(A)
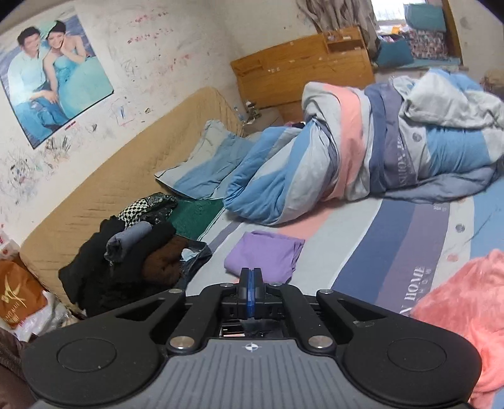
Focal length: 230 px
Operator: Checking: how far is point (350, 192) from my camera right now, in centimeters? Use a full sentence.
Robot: The picture puts point (350, 192) at a depth of 88.2 cm.
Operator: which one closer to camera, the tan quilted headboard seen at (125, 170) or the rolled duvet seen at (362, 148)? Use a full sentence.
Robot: Comparing the tan quilted headboard seen at (125, 170) and the rolled duvet seen at (362, 148), the smaller distance from the camera belongs to the rolled duvet.
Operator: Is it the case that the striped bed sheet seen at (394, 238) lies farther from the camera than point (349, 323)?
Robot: Yes.
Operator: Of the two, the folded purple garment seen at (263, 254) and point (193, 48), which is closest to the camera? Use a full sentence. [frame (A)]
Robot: Checking the folded purple garment seen at (263, 254) against point (193, 48), the one with less depth is the folded purple garment seen at (263, 254).
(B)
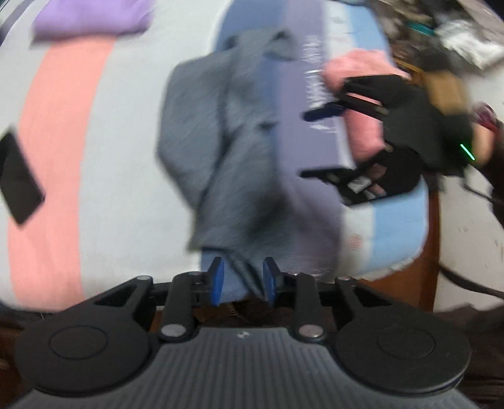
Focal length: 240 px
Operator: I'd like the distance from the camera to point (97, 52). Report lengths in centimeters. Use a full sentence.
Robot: From the lens, point (97, 52) is about 33.6 cm away.
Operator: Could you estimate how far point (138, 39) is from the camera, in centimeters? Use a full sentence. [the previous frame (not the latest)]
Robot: The camera sees point (138, 39) at a depth of 137.4 cm.
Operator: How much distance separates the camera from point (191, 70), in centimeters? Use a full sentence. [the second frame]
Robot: The z-distance from the camera to point (191, 70) is 37.2 cm.
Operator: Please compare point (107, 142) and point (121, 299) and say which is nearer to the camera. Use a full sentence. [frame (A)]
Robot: Weighing point (107, 142) against point (121, 299) for camera distance, the nearer is point (121, 299).
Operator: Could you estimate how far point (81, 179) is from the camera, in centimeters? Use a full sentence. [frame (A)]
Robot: Relative to the camera, point (81, 179) sits at a depth of 123.7 cm.
